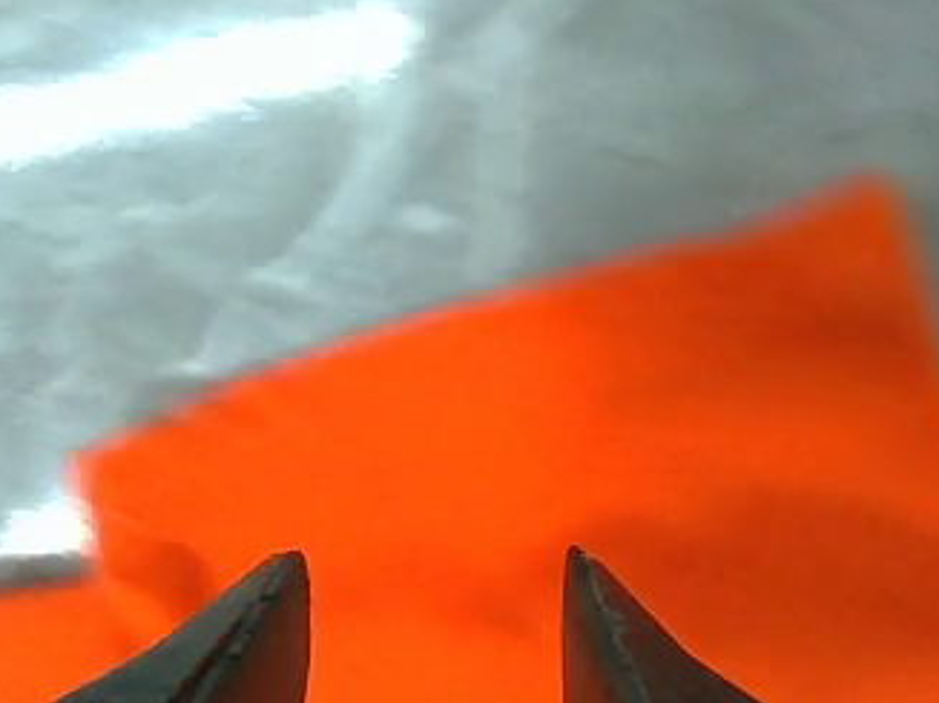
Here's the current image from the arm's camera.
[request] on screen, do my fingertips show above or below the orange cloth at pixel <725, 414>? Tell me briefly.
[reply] In the picture, the fingertips are below the orange cloth at pixel <725, 414>.
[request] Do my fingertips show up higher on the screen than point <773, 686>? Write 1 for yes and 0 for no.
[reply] 1.
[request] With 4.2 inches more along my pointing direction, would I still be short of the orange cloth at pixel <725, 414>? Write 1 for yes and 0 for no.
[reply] 0
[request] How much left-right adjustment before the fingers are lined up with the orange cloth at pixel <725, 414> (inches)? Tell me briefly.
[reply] 1.9 inches to the right, roughly.
